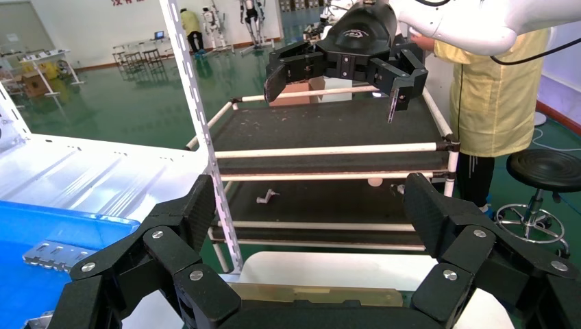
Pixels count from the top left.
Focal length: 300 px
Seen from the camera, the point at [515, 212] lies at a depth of 1.91 m.
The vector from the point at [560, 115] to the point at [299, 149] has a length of 3.13 m.
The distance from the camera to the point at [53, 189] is 0.58 m.
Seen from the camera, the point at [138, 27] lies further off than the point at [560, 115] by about 2.63 m.
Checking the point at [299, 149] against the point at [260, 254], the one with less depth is the point at [260, 254].
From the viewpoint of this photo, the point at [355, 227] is 1.27 m away.
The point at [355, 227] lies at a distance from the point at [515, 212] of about 1.34 m.
